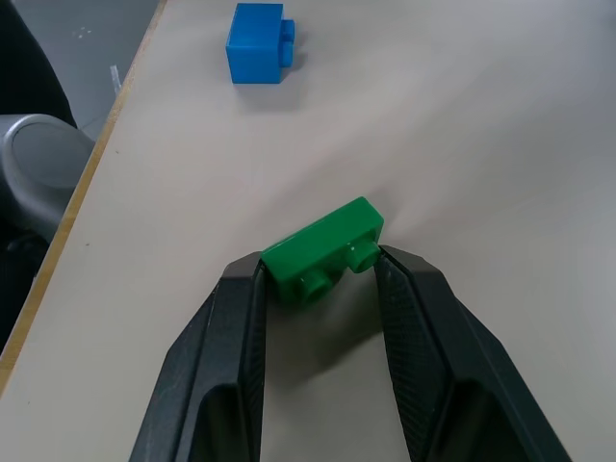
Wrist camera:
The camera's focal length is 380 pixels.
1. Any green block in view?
yep
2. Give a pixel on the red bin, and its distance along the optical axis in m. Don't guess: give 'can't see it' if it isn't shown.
can't see it
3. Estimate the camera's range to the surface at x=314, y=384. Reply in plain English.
It's 0.089 m away.
